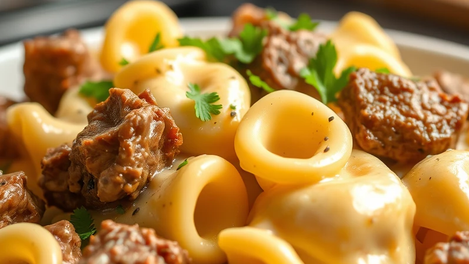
real distance the cooked pasta piece near <325, 241> to the chopped herb piece near <325, 73> ... 6 centimetres
the cooked pasta piece near <325, 241> distance to camera ... 25 centimetres
